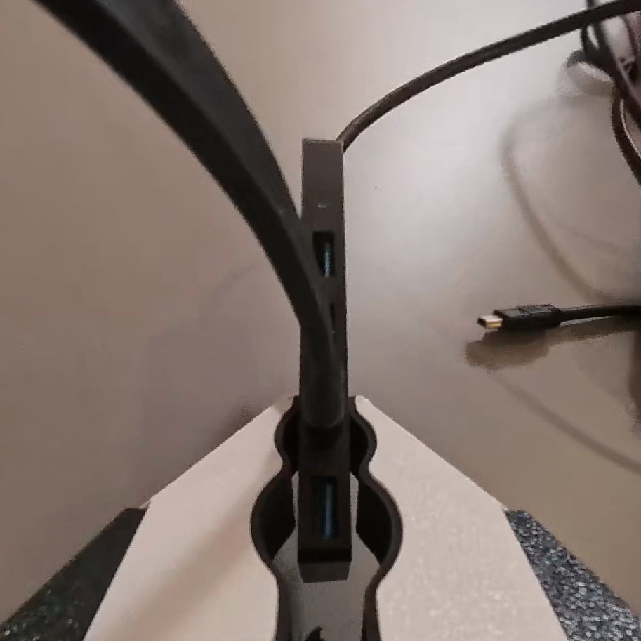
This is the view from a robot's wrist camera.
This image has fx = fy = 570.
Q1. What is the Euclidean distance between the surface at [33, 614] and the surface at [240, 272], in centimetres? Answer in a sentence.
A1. They're about 15 cm apart.

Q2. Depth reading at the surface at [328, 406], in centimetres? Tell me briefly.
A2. Approximately 11 cm.

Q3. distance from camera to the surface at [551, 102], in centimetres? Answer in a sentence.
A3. It's about 31 cm away.

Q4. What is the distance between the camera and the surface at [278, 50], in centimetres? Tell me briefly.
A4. Around 30 cm.

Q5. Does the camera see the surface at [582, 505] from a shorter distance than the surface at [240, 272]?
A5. Yep.

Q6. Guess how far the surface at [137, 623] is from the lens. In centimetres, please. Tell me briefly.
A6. Roughly 7 cm.

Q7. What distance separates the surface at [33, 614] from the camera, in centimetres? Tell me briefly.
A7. 7 cm, roughly.

